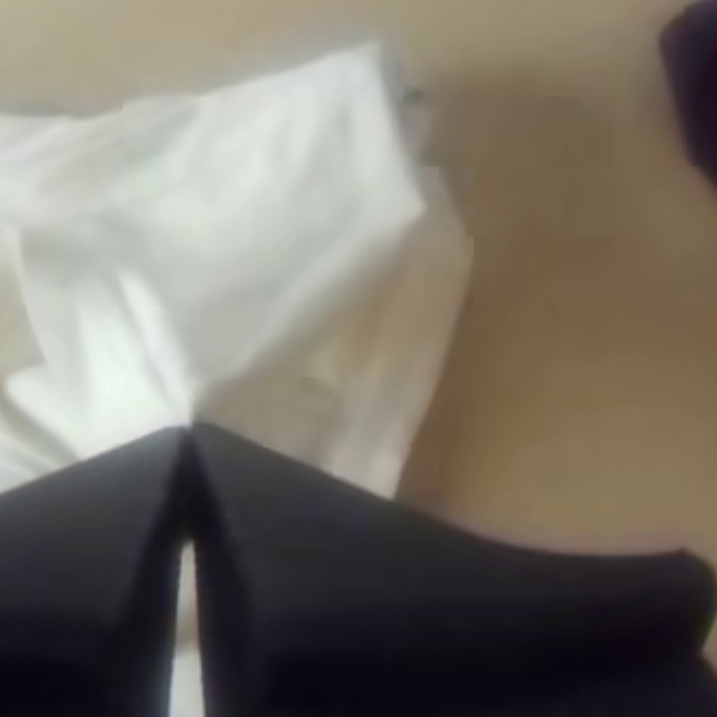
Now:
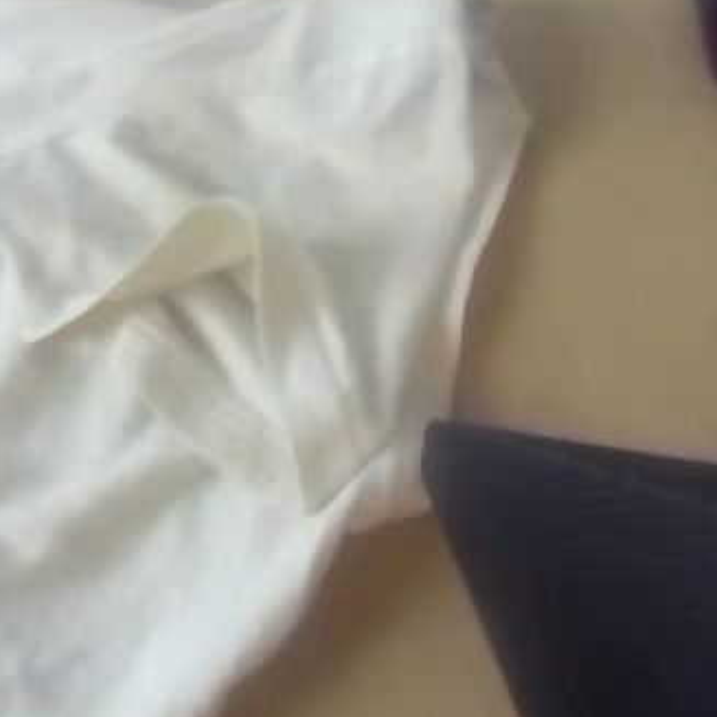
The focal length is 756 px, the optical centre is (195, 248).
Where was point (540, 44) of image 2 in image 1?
[486, 134]
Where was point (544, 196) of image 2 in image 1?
[496, 328]
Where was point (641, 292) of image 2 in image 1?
[612, 436]
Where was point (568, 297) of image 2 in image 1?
[527, 452]
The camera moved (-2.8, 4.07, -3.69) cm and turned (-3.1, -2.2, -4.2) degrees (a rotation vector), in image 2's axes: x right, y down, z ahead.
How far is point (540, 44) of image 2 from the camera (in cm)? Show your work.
Match in image 1: (486, 134)
Lens distortion: too large to triangulate
Estimated depth: about 30.0 cm
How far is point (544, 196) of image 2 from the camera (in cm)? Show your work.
Match in image 1: (496, 328)
Lens distortion: too large to triangulate
Estimated depth: about 26.4 cm
